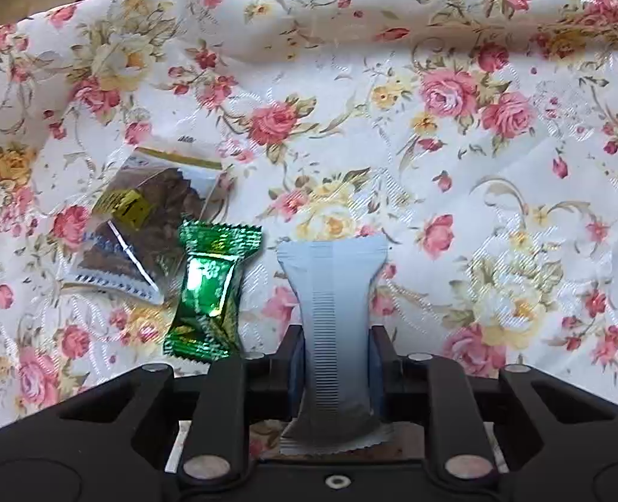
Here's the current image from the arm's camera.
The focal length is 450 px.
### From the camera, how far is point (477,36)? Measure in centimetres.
17.5 cm

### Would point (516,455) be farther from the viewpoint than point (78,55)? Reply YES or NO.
NO

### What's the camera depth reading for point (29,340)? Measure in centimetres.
18.7 cm

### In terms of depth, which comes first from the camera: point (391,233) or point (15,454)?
point (15,454)

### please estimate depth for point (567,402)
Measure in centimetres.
7.6 cm

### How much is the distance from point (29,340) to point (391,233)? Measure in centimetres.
18.1 cm

